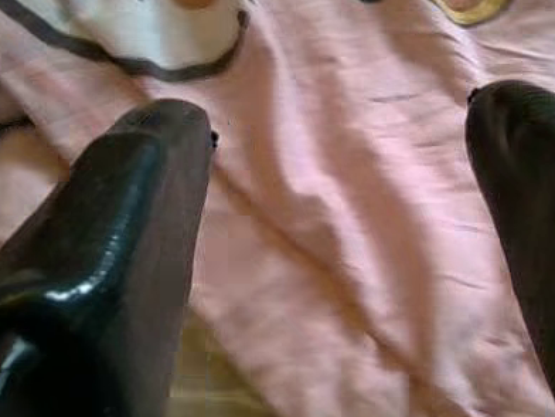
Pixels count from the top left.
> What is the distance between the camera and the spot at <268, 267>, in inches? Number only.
9.9
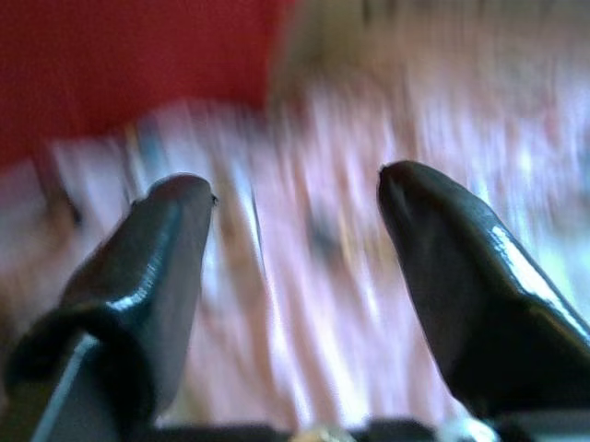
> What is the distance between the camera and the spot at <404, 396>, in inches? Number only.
11.3
